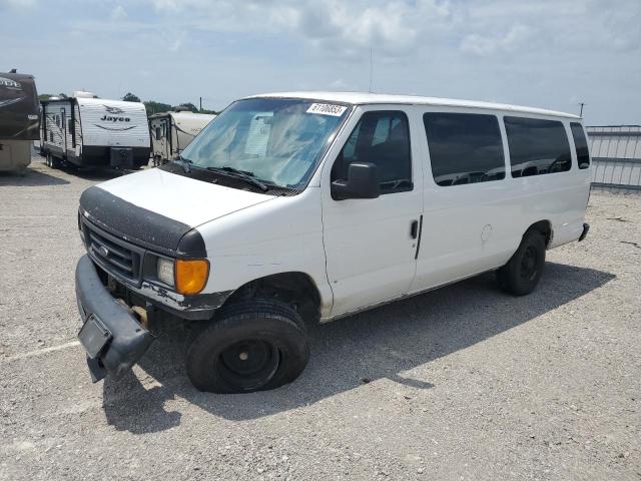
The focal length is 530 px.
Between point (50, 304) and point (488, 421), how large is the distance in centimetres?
404

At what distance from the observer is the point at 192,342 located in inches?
137

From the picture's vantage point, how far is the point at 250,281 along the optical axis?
135 inches

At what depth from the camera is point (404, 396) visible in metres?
3.80

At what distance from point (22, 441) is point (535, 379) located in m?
3.59

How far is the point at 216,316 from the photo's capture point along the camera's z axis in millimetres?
3457

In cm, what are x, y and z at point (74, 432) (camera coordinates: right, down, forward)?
(-147, 114, 317)

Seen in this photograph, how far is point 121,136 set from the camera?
15.4 metres

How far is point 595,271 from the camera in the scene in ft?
24.6

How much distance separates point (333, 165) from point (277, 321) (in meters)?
1.14

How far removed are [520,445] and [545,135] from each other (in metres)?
3.80

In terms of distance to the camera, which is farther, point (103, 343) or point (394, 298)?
point (394, 298)

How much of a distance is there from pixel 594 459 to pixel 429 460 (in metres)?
1.05

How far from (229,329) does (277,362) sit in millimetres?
541

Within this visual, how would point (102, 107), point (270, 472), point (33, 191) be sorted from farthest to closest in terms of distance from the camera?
point (102, 107) > point (33, 191) > point (270, 472)

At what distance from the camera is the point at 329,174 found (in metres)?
3.71

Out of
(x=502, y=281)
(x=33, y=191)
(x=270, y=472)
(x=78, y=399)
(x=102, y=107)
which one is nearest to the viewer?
(x=270, y=472)

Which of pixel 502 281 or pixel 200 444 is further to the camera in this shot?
pixel 502 281

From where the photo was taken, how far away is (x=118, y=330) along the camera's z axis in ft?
10.5

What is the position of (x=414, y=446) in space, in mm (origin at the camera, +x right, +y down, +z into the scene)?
(572, 1257, 3246)

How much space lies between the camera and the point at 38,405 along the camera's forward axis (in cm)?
342

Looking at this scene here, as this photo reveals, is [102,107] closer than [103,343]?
No

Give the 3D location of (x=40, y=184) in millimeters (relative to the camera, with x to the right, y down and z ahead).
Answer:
(-7198, -1429, 13672)
